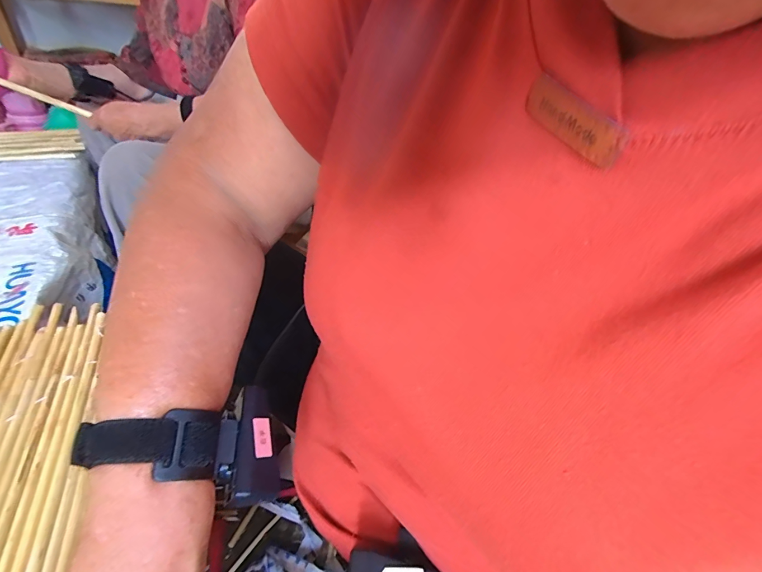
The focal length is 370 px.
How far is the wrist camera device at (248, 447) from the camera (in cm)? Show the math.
Endpoints: (242, 389), (256, 505)
Actual size ≈ 7.6 cm
Size in pixels = √((256 − 242)² + (505 − 389)²) = 117 px
Distance = focal length × actual size / size in pixels = 370 × 7.6 / 117 = 24.0 cm
